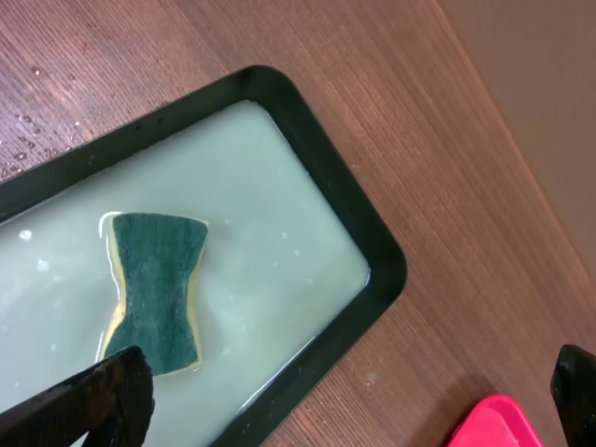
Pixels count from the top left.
**Is the gap between the fingertips and the sponge smaller than 4 in? True or false?**
false

